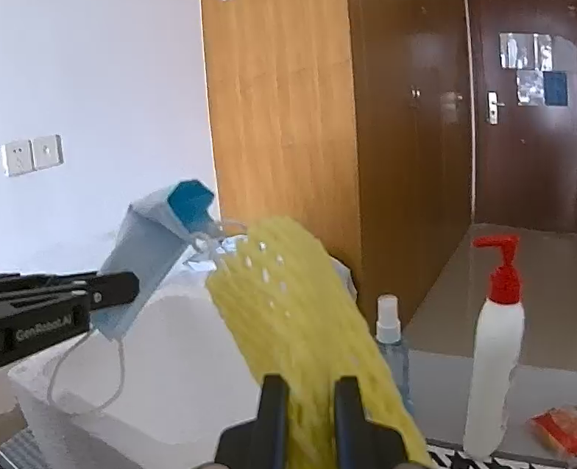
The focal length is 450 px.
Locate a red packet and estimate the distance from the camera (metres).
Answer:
(574, 431), 0.317 metres

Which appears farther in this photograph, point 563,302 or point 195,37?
point 563,302

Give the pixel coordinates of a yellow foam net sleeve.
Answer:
[302,346]

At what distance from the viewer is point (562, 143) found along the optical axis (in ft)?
10.152

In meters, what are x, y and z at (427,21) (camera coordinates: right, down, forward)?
(0.720, -1.143, 2.126)

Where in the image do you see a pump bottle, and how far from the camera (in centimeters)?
(493, 361), 31.6 centimeters

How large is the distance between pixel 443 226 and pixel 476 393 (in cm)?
244.2

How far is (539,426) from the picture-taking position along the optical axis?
347mm

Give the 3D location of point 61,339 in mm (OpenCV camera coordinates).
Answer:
(-94, 41, 165)

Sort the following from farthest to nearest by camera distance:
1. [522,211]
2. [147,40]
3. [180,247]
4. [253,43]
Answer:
[522,211]
[253,43]
[147,40]
[180,247]

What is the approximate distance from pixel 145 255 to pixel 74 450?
0.405 feet

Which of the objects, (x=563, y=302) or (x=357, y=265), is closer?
(x=357, y=265)

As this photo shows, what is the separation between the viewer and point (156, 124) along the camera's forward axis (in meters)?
1.440

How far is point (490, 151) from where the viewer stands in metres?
3.431

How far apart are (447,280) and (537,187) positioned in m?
1.477

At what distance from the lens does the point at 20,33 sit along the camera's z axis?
971 mm

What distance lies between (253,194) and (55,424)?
1471 mm

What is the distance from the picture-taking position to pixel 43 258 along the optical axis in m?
1.119

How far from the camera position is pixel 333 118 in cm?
142.4

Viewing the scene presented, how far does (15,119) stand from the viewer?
1.008 metres
